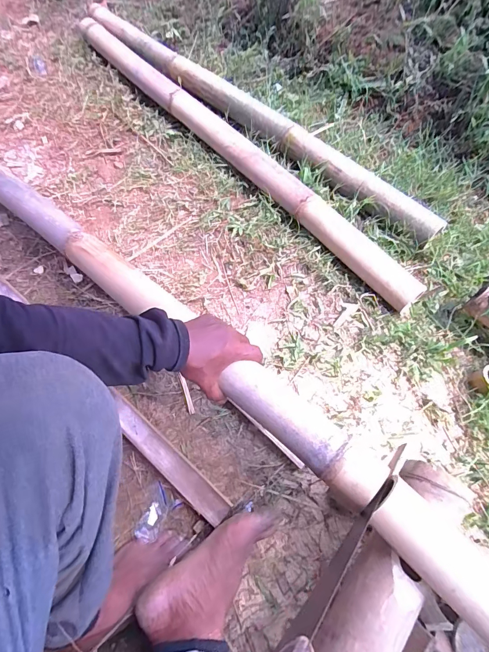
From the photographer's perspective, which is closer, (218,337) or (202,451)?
(218,337)

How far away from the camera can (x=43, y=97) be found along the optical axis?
1.20 metres

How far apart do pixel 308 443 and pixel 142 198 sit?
2.611 ft

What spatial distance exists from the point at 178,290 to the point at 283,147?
1.731ft

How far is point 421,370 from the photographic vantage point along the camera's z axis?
69.2 centimetres

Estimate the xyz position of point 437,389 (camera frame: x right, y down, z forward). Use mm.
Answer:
(371, 122, 677)

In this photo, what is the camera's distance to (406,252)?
81.4cm

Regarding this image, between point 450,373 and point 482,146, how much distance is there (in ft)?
2.29

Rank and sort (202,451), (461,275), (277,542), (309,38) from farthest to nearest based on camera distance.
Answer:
(309,38) > (461,275) > (202,451) > (277,542)

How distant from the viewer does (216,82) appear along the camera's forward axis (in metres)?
1.17

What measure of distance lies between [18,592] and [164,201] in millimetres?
866

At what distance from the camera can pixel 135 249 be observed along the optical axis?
0.86m

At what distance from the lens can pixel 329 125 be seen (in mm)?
1064

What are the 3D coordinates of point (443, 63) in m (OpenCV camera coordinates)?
(0.579, -0.765, 1.024)

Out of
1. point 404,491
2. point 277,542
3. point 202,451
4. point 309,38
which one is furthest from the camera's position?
point 309,38

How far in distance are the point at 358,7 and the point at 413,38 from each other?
242 millimetres

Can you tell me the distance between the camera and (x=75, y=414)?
28.2 cm

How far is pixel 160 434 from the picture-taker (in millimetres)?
622

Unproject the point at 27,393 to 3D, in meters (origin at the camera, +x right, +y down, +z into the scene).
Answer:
(-0.164, 0.051, 0.266)

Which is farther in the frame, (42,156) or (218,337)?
(42,156)

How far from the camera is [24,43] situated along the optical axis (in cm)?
141.0

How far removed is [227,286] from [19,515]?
606 millimetres

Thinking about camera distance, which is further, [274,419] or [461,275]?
[461,275]
